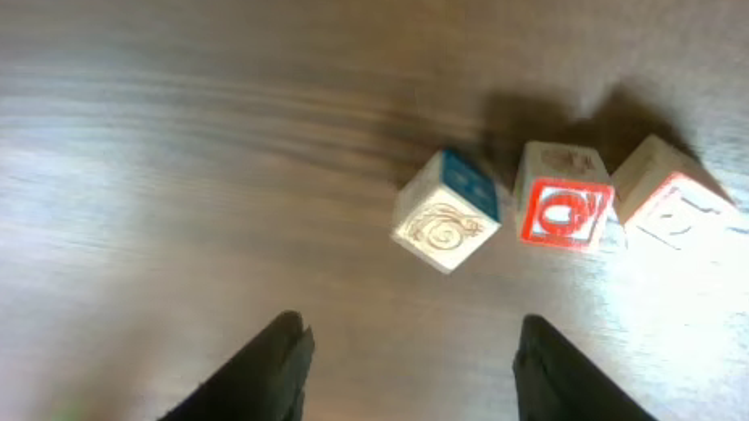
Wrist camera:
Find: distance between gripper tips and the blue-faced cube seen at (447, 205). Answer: 115 mm
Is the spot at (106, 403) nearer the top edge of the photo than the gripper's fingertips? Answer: no
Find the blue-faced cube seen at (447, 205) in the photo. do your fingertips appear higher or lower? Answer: lower
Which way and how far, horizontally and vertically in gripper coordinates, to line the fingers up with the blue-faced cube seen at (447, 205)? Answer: 15 mm to the right, 36 mm down
